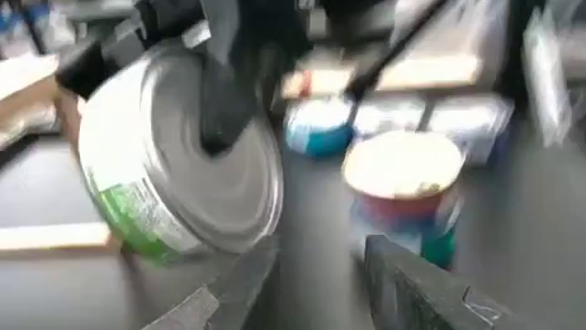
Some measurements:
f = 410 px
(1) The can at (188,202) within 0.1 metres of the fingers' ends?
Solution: yes
